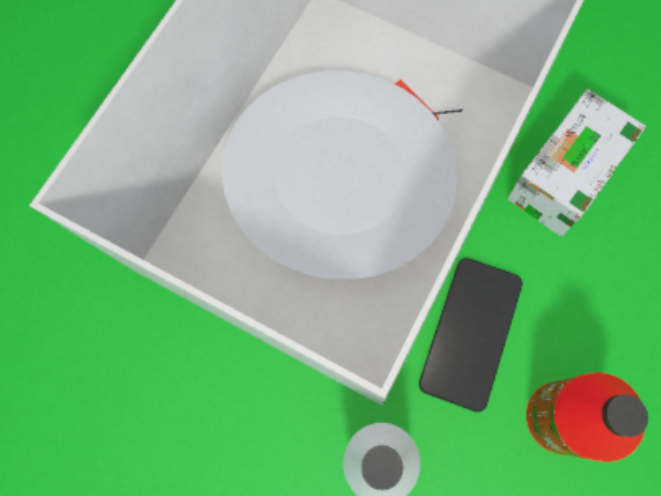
Q: Distance of the phone @ (471, 335) relative to the bottle @ (382, 464) (cm)?
A: 23.3
Q: Does the gap between the lens and the bottle @ (382, 464) exceed 40 centimetres?
A: yes
Q: how far between the plate @ (340, 174) and pixel (627, 210)
Give it in cm.
A: 31.7
Q: Give me the range from the camera to the plate @ (340, 174). Give it in cm.
A: 70.9
Q: Estimate how far from the lens the phone @ (471, 335) is. Give it in cm.
A: 67.2
